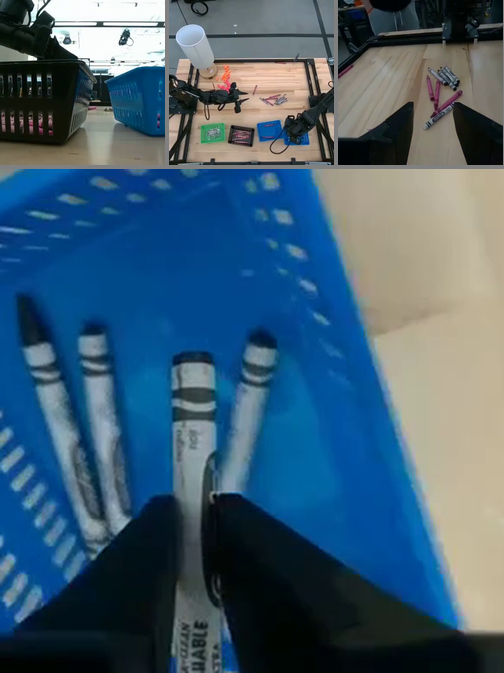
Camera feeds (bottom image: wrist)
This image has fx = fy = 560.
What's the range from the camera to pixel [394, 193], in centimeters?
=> around 14.3 cm
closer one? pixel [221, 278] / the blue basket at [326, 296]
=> the blue basket at [326, 296]
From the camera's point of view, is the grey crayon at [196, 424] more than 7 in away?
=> no
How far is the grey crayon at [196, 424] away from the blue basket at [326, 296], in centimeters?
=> around 3.2 cm
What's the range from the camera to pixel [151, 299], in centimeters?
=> around 15.3 cm
